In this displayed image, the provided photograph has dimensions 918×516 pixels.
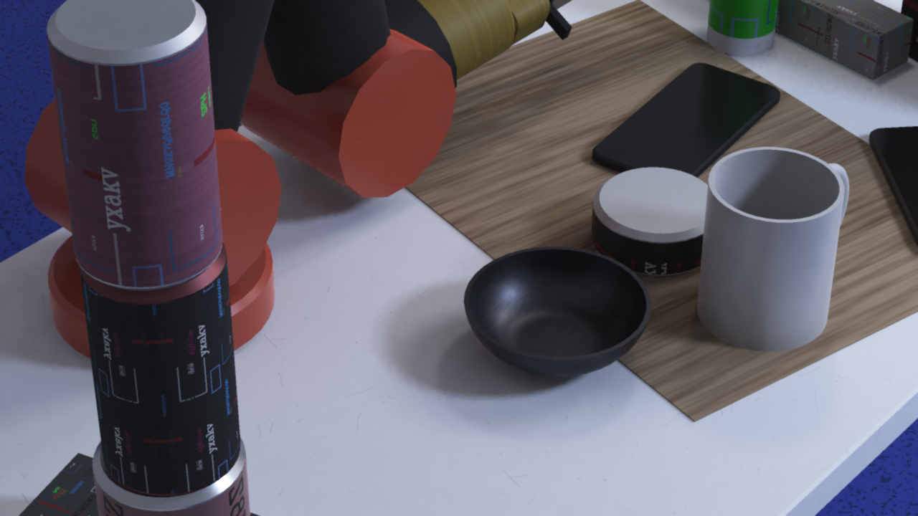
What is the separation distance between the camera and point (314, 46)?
1350 mm

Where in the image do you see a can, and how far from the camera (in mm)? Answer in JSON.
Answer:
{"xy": [165, 381], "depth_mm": 960}

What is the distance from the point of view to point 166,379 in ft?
3.149

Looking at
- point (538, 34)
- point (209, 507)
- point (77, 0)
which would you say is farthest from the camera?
point (538, 34)

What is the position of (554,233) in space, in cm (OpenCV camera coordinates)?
(6.4, -1.7, 143.0)

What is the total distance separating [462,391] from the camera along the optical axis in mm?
1296

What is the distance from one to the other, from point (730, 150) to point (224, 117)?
0.413 m

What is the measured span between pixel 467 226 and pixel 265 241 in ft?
0.566

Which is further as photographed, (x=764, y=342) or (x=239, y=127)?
(x=239, y=127)

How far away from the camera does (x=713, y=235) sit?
4.285 ft

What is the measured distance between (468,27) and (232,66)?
24.4 cm

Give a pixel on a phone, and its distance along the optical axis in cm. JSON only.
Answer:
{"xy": [688, 122], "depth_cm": 152.7}

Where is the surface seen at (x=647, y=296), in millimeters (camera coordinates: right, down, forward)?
(117, 24, 1315)

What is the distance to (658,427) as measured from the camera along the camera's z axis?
4.168 ft

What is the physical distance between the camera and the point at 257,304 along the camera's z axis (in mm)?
1324

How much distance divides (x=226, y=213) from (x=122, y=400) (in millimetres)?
323

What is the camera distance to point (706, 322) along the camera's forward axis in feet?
4.408

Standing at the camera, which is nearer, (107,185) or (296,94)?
(107,185)

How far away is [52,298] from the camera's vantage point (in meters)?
1.323
